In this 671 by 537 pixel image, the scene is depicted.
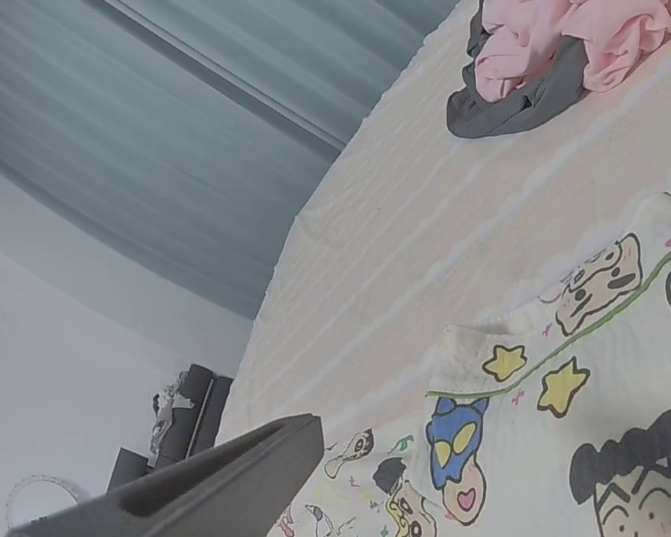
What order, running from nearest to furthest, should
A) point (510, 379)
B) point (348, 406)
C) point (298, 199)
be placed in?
1. point (510, 379)
2. point (348, 406)
3. point (298, 199)

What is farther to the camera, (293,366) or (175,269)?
(175,269)

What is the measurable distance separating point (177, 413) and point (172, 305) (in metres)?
0.69

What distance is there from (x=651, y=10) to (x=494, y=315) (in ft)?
0.68

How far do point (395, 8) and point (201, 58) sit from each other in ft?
2.78

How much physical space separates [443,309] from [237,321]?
2.75 metres

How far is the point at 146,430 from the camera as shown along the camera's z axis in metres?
2.49

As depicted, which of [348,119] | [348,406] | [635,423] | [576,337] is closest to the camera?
[635,423]

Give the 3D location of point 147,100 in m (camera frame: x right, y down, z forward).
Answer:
(-0.916, -0.728, 1.803)

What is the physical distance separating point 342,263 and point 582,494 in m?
0.53

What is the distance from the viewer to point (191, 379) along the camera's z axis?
8.396ft

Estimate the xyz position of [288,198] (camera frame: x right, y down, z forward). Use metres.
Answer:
(-0.240, -0.336, 2.025)

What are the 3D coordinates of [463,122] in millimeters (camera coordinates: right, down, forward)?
(126, -152, 383)

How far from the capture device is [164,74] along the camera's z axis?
1.69 m

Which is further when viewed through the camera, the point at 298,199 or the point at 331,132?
the point at 298,199

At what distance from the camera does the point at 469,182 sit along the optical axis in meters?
0.33

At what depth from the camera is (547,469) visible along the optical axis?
116 mm

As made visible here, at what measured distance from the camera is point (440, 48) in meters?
0.79

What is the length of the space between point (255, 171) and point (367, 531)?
1.87 meters

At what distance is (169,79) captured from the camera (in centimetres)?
170.8

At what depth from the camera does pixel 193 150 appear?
6.392 feet

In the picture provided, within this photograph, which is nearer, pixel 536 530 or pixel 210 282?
pixel 536 530

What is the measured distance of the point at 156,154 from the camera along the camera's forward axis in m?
2.01
